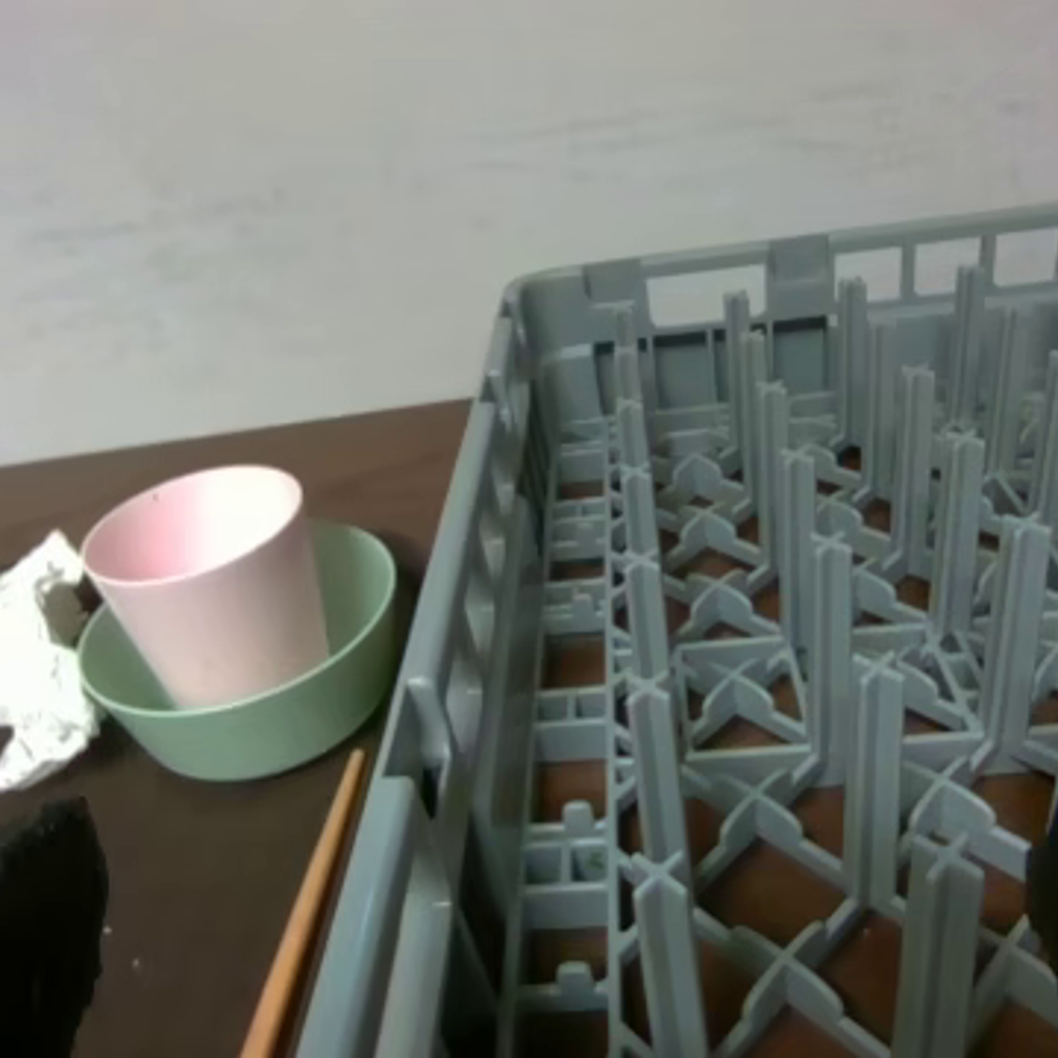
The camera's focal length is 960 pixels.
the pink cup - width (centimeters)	6.4
